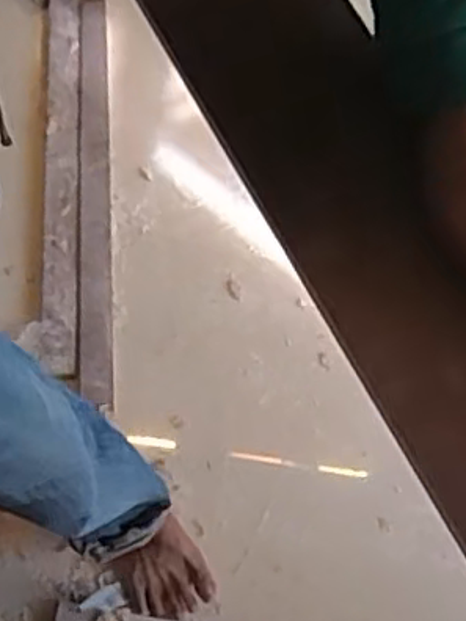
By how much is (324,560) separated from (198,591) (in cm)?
18.4

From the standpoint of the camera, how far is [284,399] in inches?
51.12

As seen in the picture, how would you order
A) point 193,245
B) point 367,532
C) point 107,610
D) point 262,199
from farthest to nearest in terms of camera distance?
point 193,245 → point 367,532 → point 107,610 → point 262,199

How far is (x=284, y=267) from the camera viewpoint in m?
1.379

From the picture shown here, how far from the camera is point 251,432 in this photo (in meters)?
1.265

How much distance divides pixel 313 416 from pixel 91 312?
1.149 feet

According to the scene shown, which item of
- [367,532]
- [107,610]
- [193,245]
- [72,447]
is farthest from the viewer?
[193,245]

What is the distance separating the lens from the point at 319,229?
50.2cm

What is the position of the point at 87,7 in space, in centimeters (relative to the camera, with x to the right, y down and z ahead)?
(-24.0, -49.1, 150.5)

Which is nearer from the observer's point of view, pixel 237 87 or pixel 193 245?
pixel 237 87

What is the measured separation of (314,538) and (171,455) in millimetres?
225

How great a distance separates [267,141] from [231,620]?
0.783 m

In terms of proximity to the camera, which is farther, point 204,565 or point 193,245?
point 193,245

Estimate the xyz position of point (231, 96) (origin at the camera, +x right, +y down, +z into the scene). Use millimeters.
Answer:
(-2, -120, 525)

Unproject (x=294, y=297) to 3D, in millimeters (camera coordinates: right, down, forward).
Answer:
(90, -18, 1357)

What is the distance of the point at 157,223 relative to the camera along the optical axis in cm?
139.5

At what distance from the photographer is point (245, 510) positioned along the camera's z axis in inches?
47.91

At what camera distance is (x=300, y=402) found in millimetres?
1296

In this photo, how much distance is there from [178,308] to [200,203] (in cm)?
18.1

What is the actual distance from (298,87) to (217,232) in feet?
2.899

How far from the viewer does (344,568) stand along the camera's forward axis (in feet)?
3.928

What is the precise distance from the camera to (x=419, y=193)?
0.478 meters

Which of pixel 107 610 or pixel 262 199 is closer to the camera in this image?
pixel 262 199
